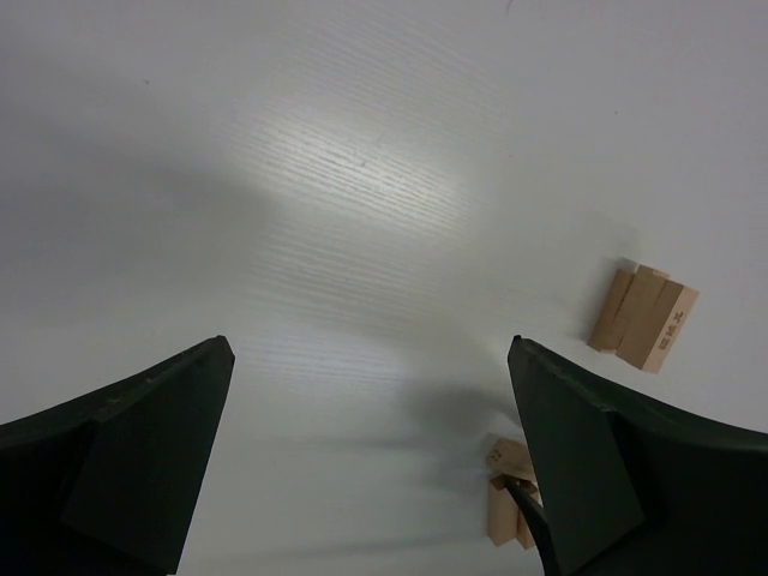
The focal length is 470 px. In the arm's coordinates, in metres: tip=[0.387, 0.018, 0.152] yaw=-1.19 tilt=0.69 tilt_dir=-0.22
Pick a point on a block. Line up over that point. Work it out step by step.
Block: at (646, 347)
Spot straight below the gripper: (271, 251)
Gap right in the picture: about 0.284 m
Gap up in the picture: about -0.103 m
Picture right, in the arm's axes = (cos(yaw), sin(yaw)) = (cos(-1.19), sin(-1.19)) = (0.372, -0.928)
Picture up, in the arm's axes = (-sin(yaw), cos(yaw)) = (0.928, 0.372)
Move = gap right * picture right + gap up * picture up = 0.284 * (0.372, -0.928) + (-0.103) * (0.928, 0.372) = (0.010, -0.302) m
Goal = tip + move = (0.387, 0.018) + (0.010, -0.302) = (0.397, -0.284) m
Length of the move = sqrt(0.010^2 + (-0.302)^2) = 0.302 m
Lined up to begin with (within 0.02 m)? 0.302 >= 0.02, so no
